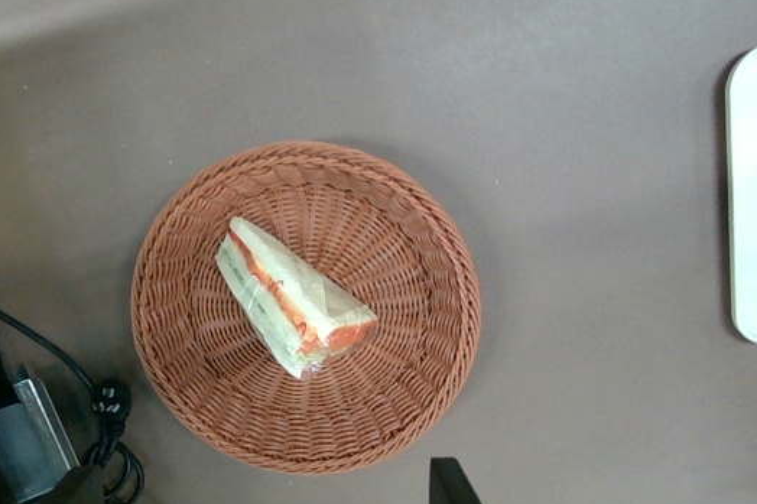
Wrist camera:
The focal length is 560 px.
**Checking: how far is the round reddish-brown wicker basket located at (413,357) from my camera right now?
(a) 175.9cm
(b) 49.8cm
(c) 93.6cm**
(b) 49.8cm

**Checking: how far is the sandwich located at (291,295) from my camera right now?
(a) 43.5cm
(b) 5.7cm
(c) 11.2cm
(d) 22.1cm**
(a) 43.5cm

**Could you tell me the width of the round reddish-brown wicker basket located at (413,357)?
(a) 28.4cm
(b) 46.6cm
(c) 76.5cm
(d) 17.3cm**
(a) 28.4cm

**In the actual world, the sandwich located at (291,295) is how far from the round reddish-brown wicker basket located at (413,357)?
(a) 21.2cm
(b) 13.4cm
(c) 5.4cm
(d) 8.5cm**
(b) 13.4cm

